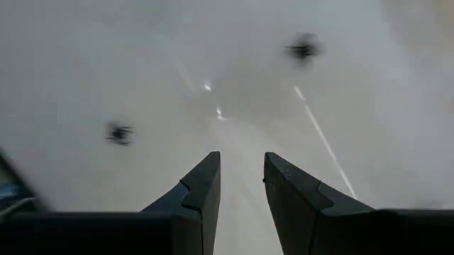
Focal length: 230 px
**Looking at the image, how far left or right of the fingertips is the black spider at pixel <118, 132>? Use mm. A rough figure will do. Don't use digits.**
left one hundred thirty-eight millimetres

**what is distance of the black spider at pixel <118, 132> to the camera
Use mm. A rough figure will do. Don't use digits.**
two hundred seventy-one millimetres

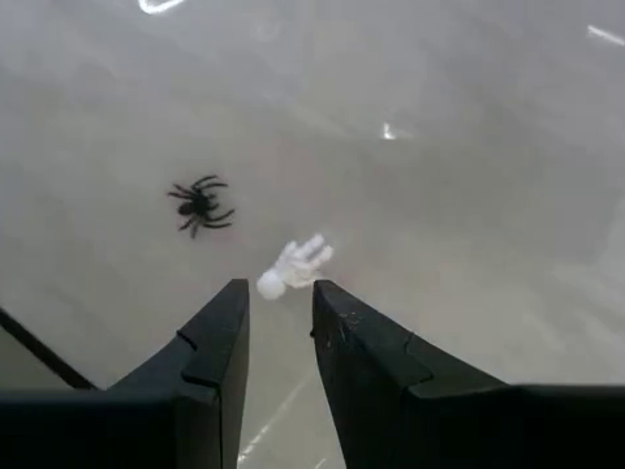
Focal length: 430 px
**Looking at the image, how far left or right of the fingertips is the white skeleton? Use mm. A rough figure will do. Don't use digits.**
right eight millimetres

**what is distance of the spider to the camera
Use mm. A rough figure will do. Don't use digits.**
one hundred ninety-three millimetres

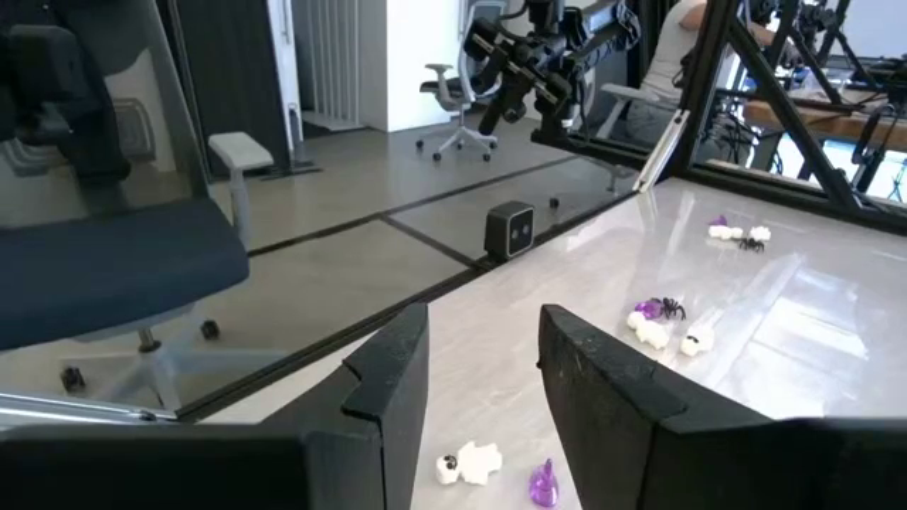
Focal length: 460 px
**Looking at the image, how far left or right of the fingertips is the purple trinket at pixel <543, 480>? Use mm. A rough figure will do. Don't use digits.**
right thirty-six millimetres

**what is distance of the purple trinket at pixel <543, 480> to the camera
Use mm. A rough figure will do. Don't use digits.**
two hundred thirty-four millimetres

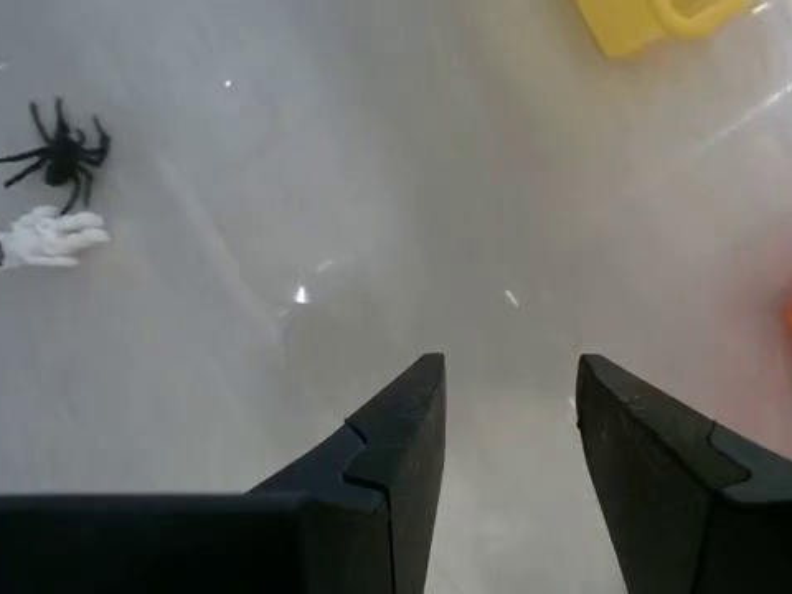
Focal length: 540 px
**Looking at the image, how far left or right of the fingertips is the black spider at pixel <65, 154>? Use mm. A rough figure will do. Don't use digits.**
left one hundred forty millimetres

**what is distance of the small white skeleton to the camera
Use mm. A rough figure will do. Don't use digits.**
one hundred sixty-one millimetres

